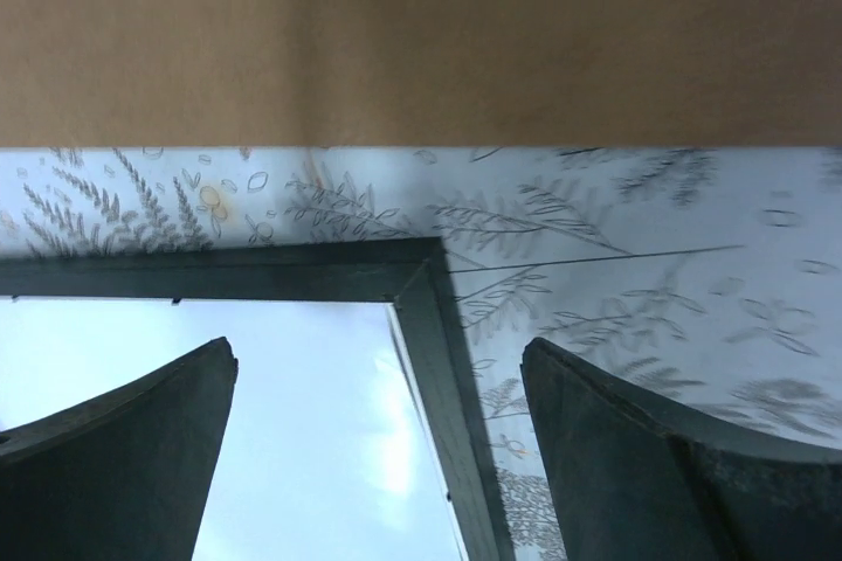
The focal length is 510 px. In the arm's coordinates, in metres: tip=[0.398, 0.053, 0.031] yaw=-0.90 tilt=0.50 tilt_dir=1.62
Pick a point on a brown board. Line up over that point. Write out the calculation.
Brown board: pixel (29, 73)
Spot straight below the gripper: (400, 315)
Gap right in the image ≈ -0.151 m
Gap up in the image ≈ 0.062 m
Image right, in the arm's axes = (cos(yaw), sin(yaw)) = (cos(-0.90), sin(-0.90)) = (0.622, -0.783)
Image up, in the arm's axes = (-sin(yaw), cos(yaw)) = (0.783, 0.622)
Move = gap right * image right + gap up * image up = -0.151 * (0.622, -0.783) + 0.062 * (0.783, 0.622) = (-0.045, 0.157) m
Target = tip + move = (0.398, 0.053) + (-0.045, 0.157) = (0.353, 0.210) m
Length of the move = sqrt((-0.045)^2 + 0.157^2) = 0.163 m
Already lined up (within 0.02 m)? 0.163 >= 0.02, so no
